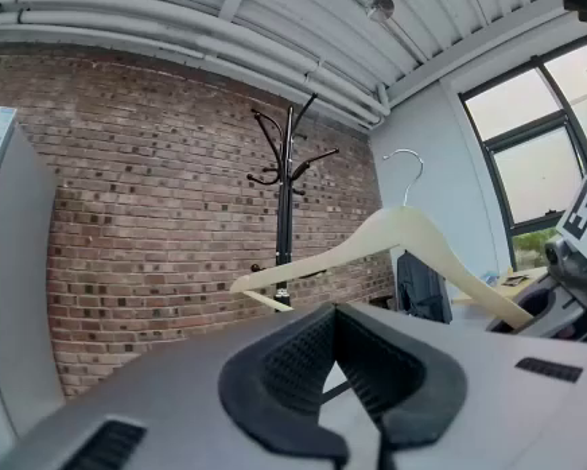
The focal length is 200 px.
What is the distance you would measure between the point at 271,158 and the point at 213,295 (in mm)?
1036

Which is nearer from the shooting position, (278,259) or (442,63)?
(278,259)

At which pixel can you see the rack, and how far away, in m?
[286,190], 0.710 m

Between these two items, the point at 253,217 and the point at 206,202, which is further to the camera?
the point at 253,217

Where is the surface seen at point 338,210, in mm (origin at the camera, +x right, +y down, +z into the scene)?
(406, -218, 1797)

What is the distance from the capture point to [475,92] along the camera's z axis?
1256mm

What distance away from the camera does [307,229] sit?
5.202 feet

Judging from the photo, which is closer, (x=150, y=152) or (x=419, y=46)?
(x=150, y=152)

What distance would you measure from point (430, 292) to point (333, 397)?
1.138 metres

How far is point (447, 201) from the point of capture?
1.527 metres

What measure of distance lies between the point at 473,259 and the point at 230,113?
2342 mm

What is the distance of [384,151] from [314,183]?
1.100m

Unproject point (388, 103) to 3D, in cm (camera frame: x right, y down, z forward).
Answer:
(101.5, -147.4, 180.1)

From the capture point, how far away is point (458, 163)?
1.404m

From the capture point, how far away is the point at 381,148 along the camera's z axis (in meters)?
2.112

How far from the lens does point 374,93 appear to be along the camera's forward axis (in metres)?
1.921

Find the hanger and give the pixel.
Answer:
[403,233]

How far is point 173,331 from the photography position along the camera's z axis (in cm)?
102.6

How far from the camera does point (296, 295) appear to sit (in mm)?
1436
